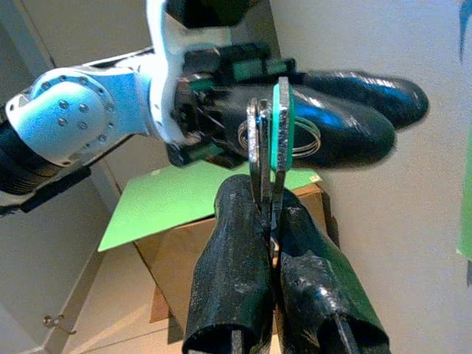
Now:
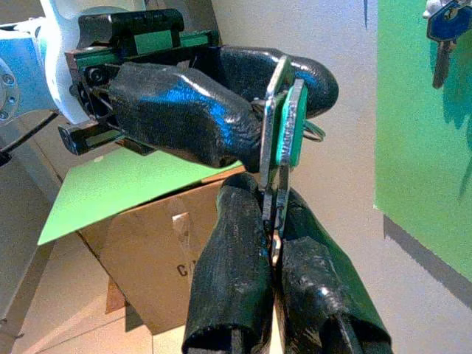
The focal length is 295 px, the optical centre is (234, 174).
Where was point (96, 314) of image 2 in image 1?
[141, 322]
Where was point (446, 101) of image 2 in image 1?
out of view
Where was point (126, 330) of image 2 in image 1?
[168, 342]
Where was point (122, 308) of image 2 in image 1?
[166, 319]
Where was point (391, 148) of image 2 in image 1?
out of view
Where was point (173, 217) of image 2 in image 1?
hidden
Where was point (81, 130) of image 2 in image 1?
moved
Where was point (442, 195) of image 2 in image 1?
out of view
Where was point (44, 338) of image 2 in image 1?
[93, 339]
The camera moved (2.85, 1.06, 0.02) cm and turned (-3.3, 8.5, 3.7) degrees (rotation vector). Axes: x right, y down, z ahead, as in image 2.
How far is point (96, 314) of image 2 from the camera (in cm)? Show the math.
Same point in image 1: (141, 322)
Lens distortion: small
Corrected for the turn = (141, 322) rotated by (3.3, -8.5, -3.7) degrees = (103, 316)
Disparity in x = 103 - 96 = 7 px, too small to triangulate
Estimated depth ≈ 111.1 cm
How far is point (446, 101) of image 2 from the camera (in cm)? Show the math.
Same point in image 1: out of view, so can't triangulate
Estimated depth ≈ 21.1 cm
